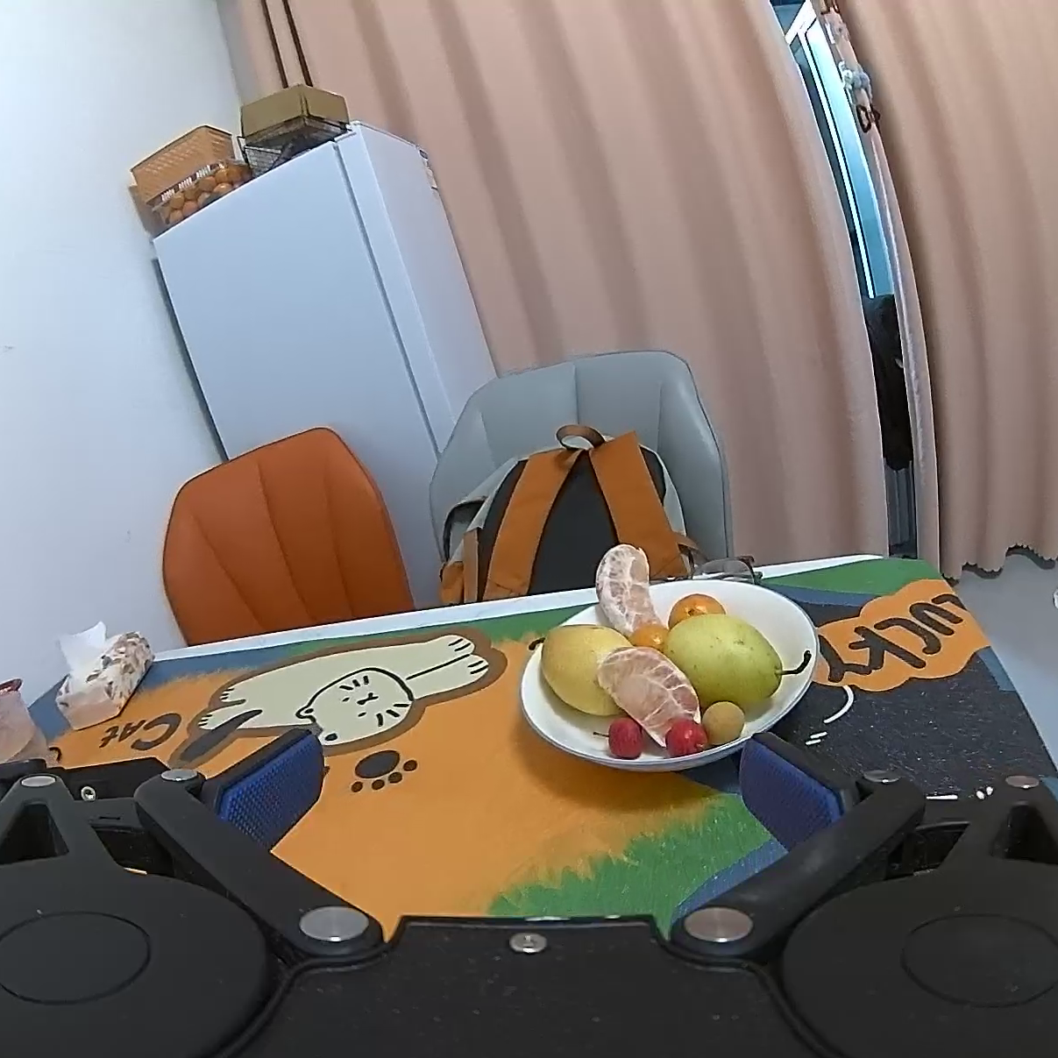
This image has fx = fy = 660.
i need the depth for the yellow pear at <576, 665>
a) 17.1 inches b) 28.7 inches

a)

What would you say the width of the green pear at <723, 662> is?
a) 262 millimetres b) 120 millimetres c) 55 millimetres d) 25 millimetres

c)

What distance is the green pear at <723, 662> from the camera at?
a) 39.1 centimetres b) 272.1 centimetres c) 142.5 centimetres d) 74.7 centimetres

a)

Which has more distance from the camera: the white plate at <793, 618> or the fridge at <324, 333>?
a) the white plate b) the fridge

b)

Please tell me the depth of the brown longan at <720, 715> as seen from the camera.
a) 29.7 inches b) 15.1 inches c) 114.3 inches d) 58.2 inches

b)

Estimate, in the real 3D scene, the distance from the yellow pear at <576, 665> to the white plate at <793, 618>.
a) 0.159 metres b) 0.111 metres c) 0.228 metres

a)

